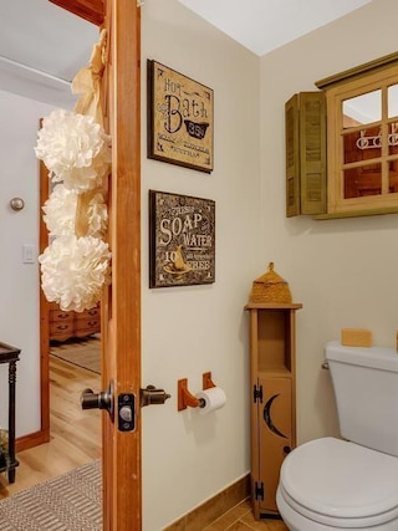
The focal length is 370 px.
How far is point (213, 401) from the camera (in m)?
1.586
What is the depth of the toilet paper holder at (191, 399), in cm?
158.7
